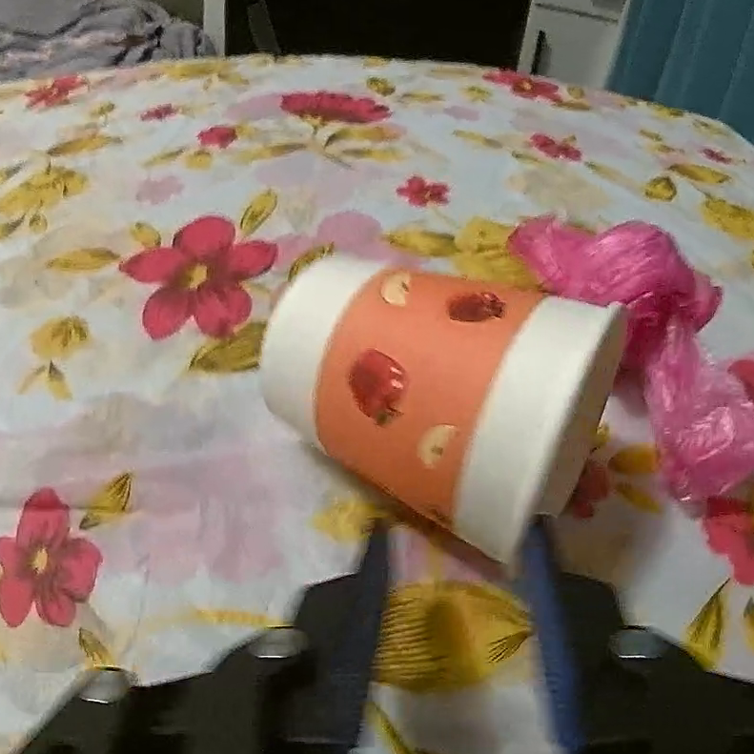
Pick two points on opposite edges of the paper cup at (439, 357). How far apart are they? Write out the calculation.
True size ≈ 5.5 cm
Opposite edges: (390, 497), (467, 279)
Apparent size = sqrt((467 - 390)^2 + (497 - 279)^2) = 231 px
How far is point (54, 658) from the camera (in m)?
0.111
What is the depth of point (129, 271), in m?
0.215
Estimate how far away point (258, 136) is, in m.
0.316
